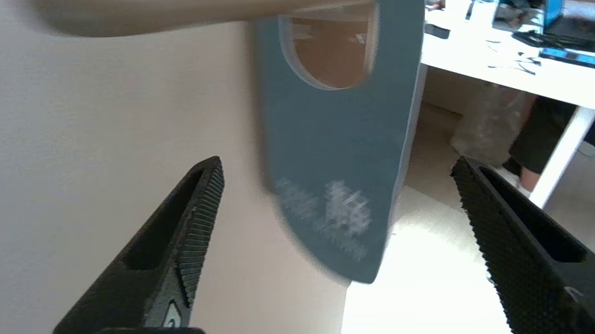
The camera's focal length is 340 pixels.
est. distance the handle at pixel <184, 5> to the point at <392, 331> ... 1.142 m.
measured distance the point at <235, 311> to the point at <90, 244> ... 0.170 m.
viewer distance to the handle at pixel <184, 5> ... 0.104 m.
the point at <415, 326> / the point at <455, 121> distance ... 1.380 m.
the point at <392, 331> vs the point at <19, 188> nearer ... The point at <19, 188>.
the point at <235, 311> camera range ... 0.339 m.
